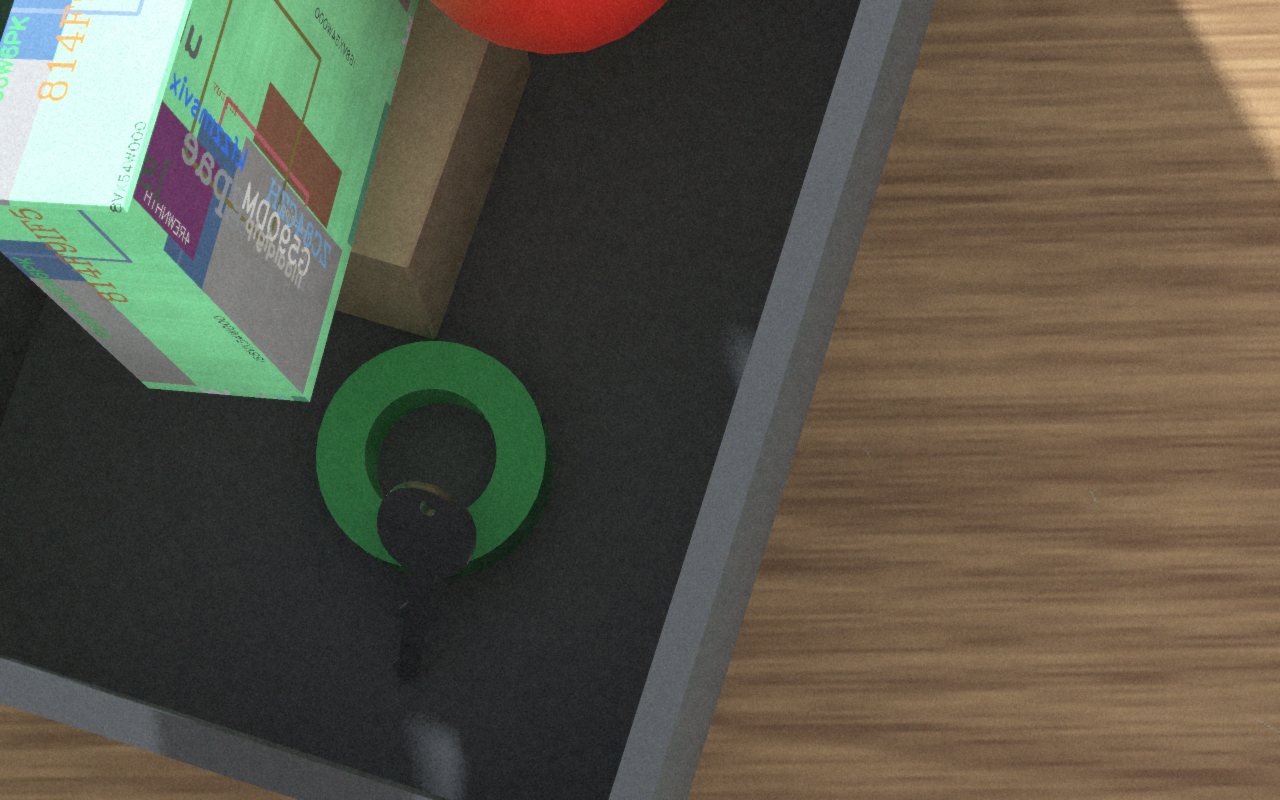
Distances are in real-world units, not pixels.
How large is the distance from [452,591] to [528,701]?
0.108ft

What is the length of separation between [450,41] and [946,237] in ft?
0.45

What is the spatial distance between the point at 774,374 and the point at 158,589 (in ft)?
0.64

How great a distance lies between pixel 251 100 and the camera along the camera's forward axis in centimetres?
53.5

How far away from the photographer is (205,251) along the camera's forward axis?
20.56 inches

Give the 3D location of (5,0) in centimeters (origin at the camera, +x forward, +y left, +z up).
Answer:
(59.8, 14.1, 8.9)

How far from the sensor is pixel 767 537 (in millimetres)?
655

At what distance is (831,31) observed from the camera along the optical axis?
0.68m

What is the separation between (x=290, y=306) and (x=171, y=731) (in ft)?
0.29

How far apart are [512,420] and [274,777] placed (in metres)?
0.14

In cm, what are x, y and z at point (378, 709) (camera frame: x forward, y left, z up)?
(65.6, 6.4, -7.5)

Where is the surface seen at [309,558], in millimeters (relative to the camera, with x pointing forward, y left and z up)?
(664, 81, -39)

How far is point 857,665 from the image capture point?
2.145 feet

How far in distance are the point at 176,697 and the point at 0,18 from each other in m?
0.17

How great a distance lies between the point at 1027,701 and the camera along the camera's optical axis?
0.65 m

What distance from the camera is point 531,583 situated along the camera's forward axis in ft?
2.16

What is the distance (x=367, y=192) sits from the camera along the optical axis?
0.61 metres

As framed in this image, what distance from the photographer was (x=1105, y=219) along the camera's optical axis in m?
0.67
